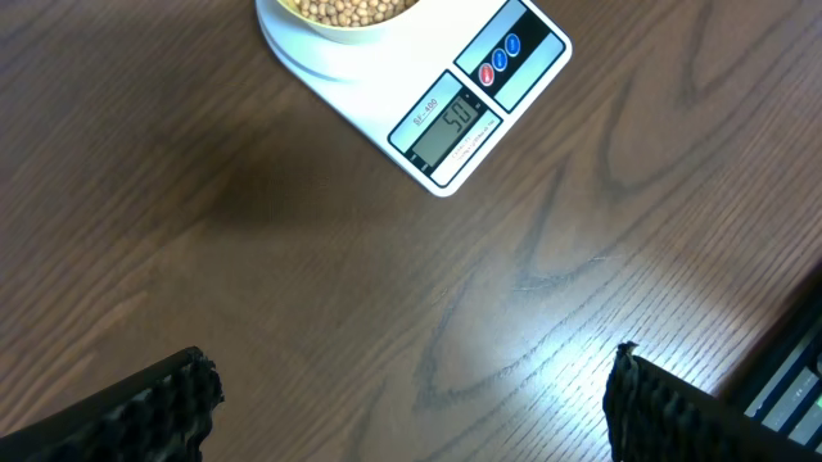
1. Shift the hand to face the pale yellow bowl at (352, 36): how much over and up or down?
You'd go 3.8 cm left and 6.8 cm up.
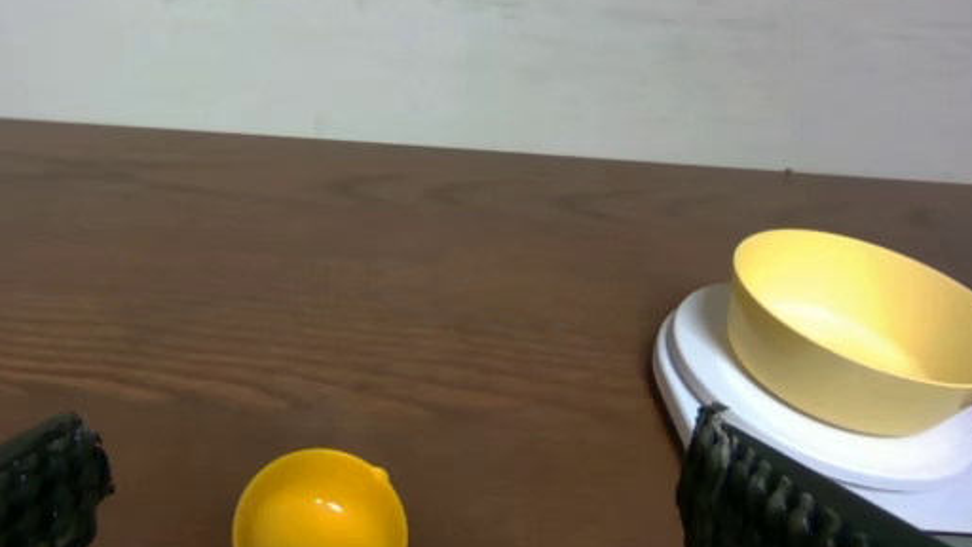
2. Shift the hand to face the scale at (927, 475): how much over and up or down?
You'd go 23.5 cm right and 14.1 cm down.
